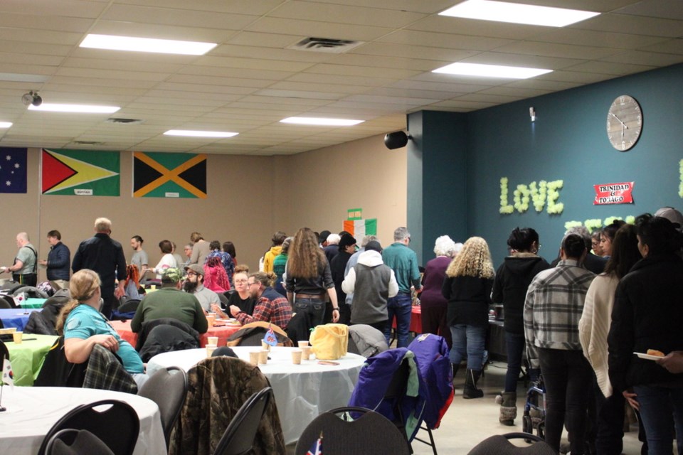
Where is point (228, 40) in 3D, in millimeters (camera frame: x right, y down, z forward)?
(-921, -1516, 6637)

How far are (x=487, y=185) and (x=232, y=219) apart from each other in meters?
7.57

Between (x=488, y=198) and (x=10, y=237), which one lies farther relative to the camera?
(x=10, y=237)

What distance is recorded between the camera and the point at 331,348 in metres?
5.30

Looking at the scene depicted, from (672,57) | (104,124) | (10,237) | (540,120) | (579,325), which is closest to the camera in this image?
(579,325)

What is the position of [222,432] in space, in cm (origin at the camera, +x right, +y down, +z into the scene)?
(-59, 102, 407)

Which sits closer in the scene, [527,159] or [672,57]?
[672,57]

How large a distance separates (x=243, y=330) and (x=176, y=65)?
2857 millimetres

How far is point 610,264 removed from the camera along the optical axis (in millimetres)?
4672

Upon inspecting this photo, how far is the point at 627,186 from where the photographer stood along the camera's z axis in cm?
802

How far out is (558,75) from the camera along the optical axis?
8.09m

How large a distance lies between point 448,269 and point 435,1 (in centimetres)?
275

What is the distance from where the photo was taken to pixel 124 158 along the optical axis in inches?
618

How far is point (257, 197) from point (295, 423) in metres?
12.0

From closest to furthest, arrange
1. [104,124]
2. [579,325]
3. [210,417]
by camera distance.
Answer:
[210,417], [579,325], [104,124]

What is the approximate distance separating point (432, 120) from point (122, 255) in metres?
4.18

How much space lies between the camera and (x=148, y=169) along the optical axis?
15914mm

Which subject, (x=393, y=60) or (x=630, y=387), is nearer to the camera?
(x=630, y=387)

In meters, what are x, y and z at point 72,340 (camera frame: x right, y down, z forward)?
(-1.49, 0.63, 4.55)

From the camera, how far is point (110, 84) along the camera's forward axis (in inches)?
338

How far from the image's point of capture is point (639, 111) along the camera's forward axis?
787 centimetres

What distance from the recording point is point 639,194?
7.91 m

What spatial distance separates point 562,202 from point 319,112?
3.39m
